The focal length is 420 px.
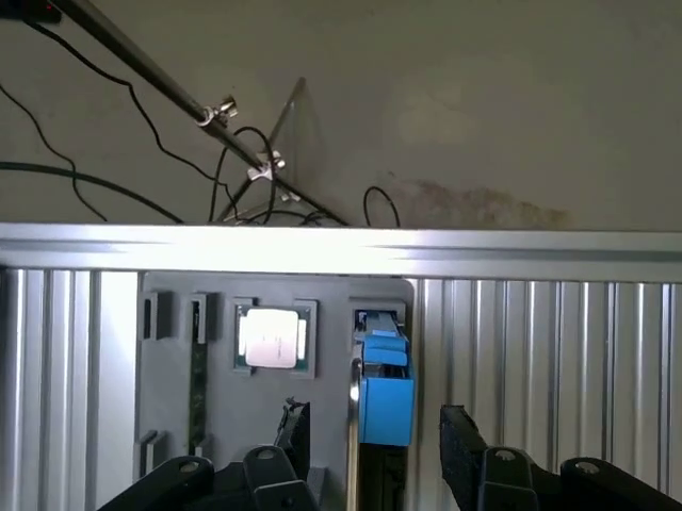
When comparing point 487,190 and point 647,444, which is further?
point 487,190

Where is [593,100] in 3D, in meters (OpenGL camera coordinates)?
(0.694, 0.440, -1.139)

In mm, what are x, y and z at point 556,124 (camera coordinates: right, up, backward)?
(595, 375, -1142)

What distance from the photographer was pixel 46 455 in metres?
0.333

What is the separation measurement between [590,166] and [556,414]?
1041 mm

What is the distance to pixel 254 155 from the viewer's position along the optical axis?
0.737m

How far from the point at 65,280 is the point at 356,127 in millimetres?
959

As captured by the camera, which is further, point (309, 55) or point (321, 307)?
point (309, 55)

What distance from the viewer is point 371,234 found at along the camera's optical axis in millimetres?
320

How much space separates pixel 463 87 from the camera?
45.67 inches

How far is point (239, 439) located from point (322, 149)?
964 millimetres

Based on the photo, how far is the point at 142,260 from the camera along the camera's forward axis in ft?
1.078

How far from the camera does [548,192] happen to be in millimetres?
1137

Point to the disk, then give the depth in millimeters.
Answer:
[384, 389], 160 millimeters

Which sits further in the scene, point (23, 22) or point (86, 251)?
point (23, 22)

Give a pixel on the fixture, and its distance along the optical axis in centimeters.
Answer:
(169,373), 32.0 centimeters

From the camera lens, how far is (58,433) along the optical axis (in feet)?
1.091

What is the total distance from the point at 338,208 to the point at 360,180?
0.099m

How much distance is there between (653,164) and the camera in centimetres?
112.1
